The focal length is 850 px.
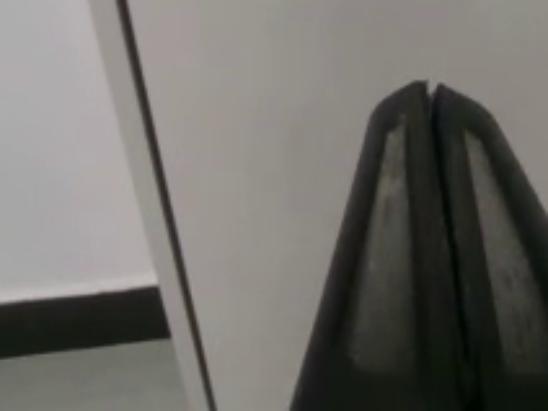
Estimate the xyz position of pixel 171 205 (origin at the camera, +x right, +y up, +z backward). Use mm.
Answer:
(-36, 1, -314)

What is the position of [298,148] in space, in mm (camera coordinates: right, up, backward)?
(9, 21, -303)

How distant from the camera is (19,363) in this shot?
78.9 cm

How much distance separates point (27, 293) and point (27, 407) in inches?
3.79

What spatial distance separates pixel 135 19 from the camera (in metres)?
0.257

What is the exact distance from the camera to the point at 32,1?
56.8 cm

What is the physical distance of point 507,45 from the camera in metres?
0.283

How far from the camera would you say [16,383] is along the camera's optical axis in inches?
30.48

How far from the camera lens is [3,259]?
729 millimetres

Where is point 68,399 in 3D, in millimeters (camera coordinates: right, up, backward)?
(-173, -164, -760)

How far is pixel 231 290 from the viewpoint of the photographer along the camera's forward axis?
35.2cm

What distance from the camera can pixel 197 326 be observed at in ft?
1.200

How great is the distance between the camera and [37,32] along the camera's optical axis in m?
0.585
